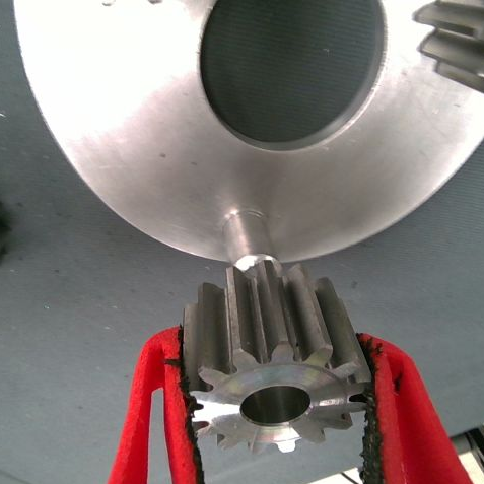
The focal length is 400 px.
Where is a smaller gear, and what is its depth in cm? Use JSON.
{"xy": [275, 371], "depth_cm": 7.9}
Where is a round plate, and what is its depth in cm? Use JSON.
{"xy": [130, 151], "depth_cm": 11.6}
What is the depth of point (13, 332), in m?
0.163
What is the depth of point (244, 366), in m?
0.077
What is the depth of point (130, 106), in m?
0.109
